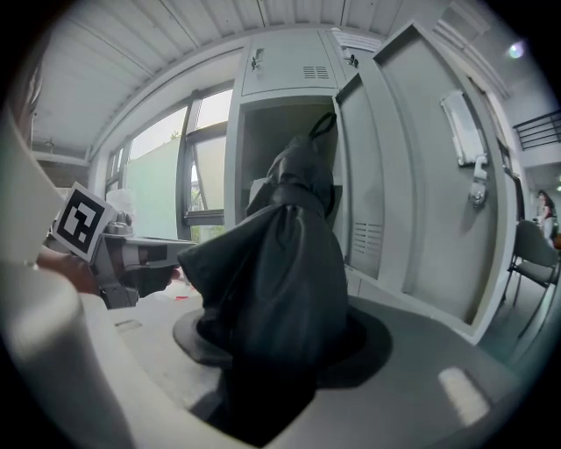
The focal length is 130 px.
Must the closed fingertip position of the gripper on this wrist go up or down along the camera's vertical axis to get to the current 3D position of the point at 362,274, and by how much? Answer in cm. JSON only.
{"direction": "down", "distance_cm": 4.0}

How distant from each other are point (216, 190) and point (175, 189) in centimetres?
39.6

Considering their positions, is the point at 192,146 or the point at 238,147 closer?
the point at 238,147

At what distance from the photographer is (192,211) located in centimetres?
111.3

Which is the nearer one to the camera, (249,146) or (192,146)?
(249,146)

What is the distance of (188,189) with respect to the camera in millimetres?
1144

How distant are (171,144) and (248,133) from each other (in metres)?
1.449

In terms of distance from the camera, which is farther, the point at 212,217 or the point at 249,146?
the point at 212,217

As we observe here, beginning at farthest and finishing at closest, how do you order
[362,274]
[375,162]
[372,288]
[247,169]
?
[247,169]
[372,288]
[362,274]
[375,162]

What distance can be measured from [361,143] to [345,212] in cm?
14.4

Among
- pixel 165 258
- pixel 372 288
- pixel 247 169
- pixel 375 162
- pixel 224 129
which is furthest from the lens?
pixel 224 129

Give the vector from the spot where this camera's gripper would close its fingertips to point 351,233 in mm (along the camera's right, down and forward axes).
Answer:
(157, -33, 158)

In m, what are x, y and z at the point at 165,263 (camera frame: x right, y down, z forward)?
(-0.152, 0.051, 0.137)

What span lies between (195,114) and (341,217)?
1.803 meters

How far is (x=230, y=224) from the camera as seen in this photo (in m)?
0.299

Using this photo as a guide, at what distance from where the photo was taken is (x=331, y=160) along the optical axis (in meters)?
0.411

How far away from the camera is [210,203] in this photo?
1.238 meters

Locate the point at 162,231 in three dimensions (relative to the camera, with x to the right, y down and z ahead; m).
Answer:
(-1.278, 0.073, 1.143)

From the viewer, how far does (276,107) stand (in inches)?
11.55

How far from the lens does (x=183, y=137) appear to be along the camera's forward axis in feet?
3.376

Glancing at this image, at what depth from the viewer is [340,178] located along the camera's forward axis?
31.4cm

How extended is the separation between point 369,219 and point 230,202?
293mm

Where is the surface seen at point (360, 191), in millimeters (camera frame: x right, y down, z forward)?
(154, -64, 233)

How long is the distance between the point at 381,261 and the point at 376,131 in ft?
0.704

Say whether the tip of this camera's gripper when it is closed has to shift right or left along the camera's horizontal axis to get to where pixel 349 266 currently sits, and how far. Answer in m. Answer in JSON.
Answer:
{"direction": "right", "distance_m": 0.152}

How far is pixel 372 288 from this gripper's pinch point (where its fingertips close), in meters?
0.287

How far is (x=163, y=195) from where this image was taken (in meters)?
1.098
